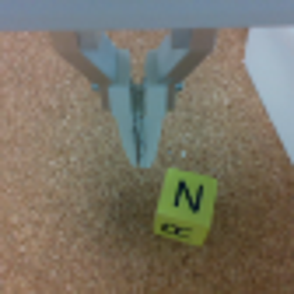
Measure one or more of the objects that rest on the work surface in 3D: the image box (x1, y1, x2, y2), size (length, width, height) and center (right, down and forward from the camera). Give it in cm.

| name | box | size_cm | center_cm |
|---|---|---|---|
| yellow letter cube | [154, 168, 217, 245] | [3.6, 3.5, 3.4] | [2.5, 4.1, 24.6] |

